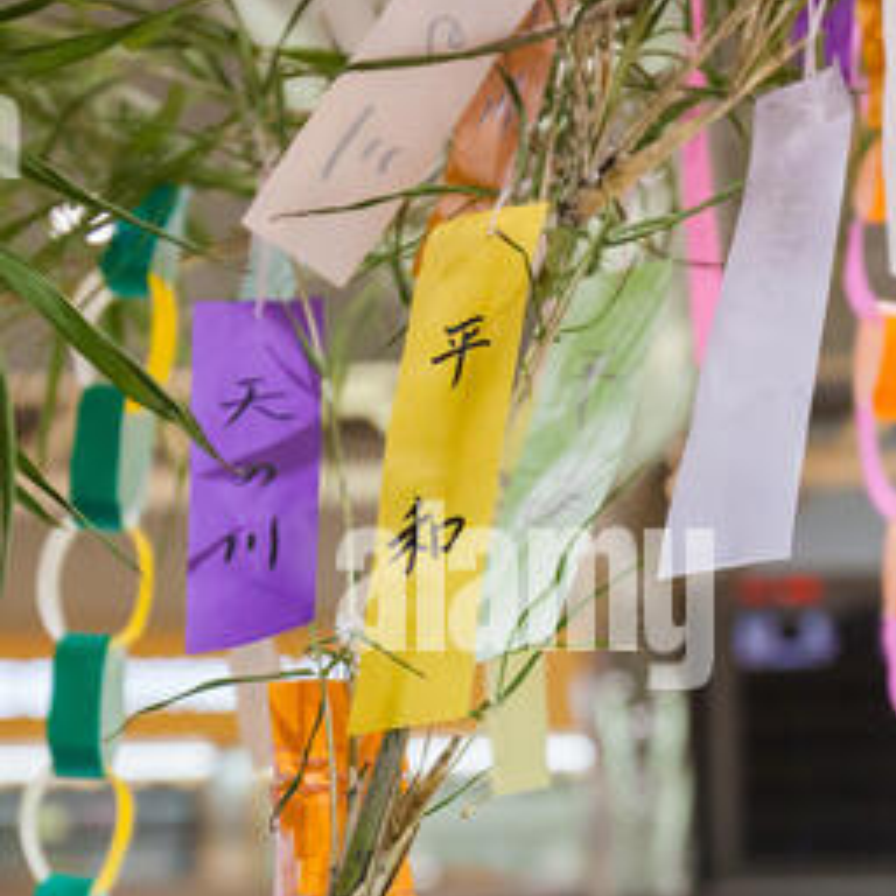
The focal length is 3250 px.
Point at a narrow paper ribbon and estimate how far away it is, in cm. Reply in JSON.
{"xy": [446, 470], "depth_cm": 130.6}
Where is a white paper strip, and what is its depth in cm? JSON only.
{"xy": [764, 334], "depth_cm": 136.8}
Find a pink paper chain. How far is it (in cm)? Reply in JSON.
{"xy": [894, 512], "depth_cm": 160.1}
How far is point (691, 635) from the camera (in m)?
1.570
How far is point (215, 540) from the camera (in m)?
1.398
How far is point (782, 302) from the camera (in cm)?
137.1
